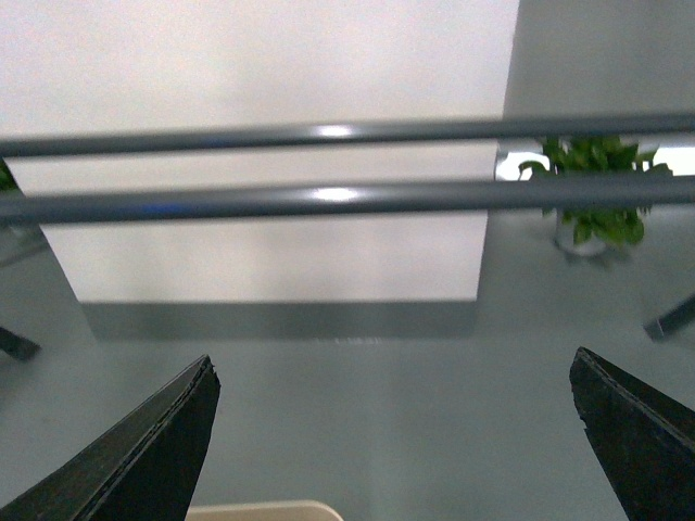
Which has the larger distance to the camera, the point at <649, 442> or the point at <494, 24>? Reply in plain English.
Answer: Of the pair the point at <649, 442> and the point at <494, 24>, the one farther out is the point at <494, 24>.
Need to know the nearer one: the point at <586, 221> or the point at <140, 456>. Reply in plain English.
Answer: Between the point at <586, 221> and the point at <140, 456>, the one more in the foreground is the point at <140, 456>.
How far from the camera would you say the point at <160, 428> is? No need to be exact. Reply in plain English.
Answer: The camera is separated from the point at <160, 428> by 7cm.
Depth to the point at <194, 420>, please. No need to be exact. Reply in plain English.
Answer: The range from the camera to the point at <194, 420> is 9cm.
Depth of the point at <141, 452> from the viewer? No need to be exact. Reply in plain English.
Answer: The camera sees the point at <141, 452> at a depth of 7cm.
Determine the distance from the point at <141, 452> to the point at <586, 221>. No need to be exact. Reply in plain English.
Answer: The actual distance between the point at <141, 452> and the point at <586, 221> is close to 127cm.
